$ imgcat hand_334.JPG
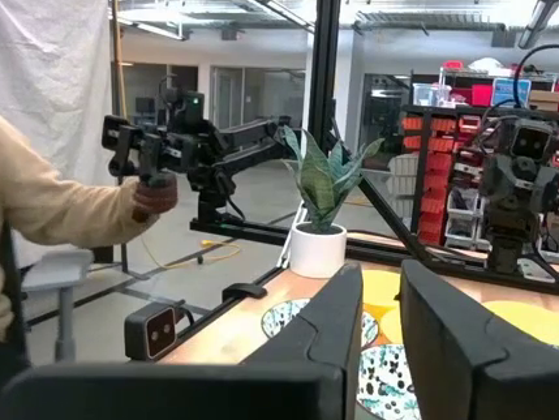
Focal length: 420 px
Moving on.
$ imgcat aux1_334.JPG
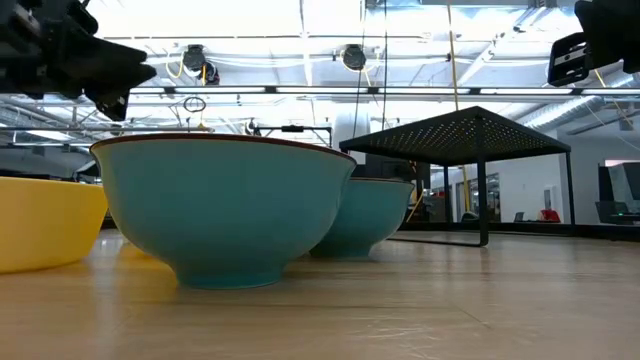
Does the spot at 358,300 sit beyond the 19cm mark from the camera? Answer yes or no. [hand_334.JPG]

no

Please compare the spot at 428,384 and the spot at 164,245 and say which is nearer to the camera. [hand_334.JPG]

the spot at 428,384

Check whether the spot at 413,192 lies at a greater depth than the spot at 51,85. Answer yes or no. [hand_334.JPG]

yes

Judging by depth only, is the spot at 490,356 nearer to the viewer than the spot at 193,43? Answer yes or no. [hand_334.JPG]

yes

